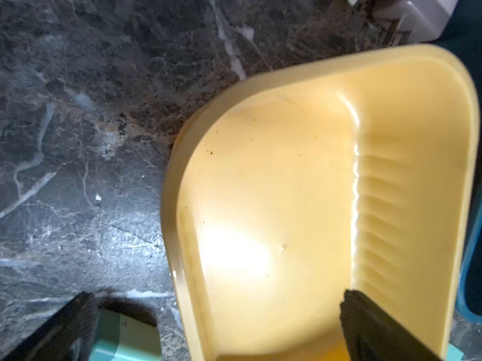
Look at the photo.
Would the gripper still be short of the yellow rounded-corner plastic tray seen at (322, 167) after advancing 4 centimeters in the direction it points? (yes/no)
Yes.
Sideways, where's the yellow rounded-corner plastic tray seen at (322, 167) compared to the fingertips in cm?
For the yellow rounded-corner plastic tray seen at (322, 167): 7.7 centimeters right.
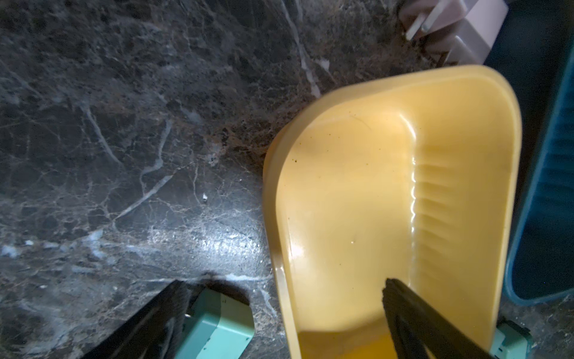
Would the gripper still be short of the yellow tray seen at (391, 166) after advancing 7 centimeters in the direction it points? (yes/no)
Yes.
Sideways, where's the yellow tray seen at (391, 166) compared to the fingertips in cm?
For the yellow tray seen at (391, 166): 9.7 centimeters right.
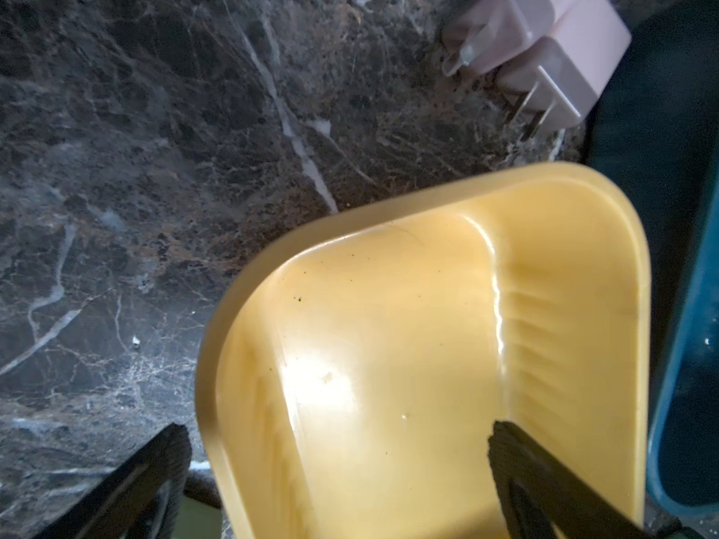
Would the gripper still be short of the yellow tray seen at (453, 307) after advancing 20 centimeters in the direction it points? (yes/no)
No.
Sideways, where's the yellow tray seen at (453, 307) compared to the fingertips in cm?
For the yellow tray seen at (453, 307): 6.5 centimeters right.
